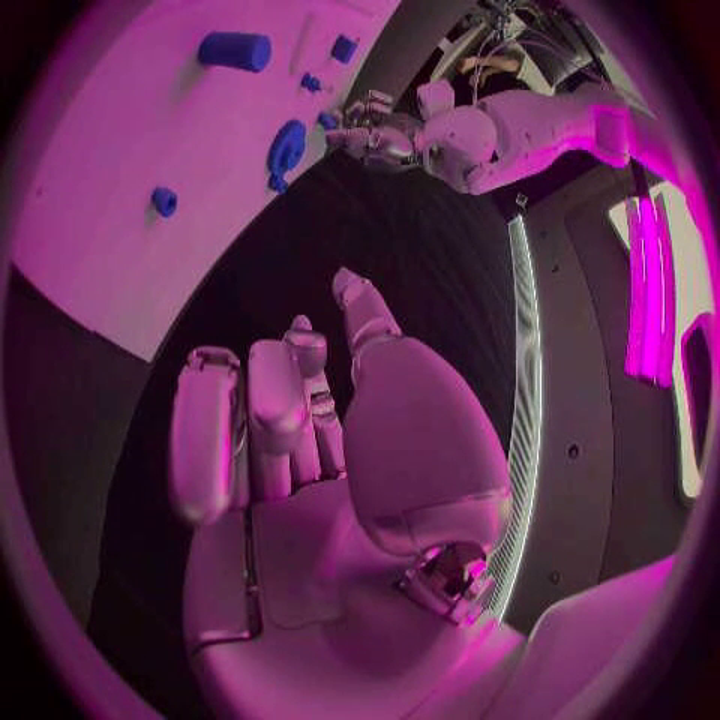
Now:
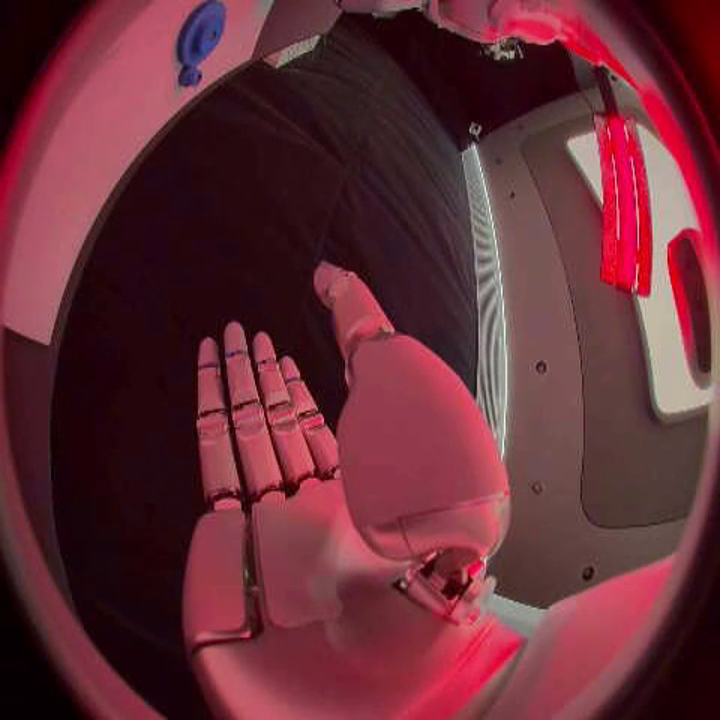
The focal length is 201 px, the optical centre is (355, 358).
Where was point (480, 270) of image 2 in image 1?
[521, 346]
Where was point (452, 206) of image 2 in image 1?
[496, 281]
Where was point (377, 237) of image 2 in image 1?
[421, 312]
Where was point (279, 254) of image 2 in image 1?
[332, 318]
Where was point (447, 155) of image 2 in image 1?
[494, 228]
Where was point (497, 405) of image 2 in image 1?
[525, 488]
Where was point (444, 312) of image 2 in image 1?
[480, 389]
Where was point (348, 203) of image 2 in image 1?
[397, 277]
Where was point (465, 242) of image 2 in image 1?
[507, 318]
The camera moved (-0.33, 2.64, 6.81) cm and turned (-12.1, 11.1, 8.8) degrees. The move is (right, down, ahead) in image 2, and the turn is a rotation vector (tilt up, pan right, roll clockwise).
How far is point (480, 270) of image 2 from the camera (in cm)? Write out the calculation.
Match in image 1: (521, 346)
Lens distortion: too large to triangulate
Estimated depth ≈ 147.6 cm
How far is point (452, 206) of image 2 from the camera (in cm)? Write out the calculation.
Match in image 1: (496, 281)
Lens distortion: too large to triangulate
Estimated depth ≈ 129.5 cm
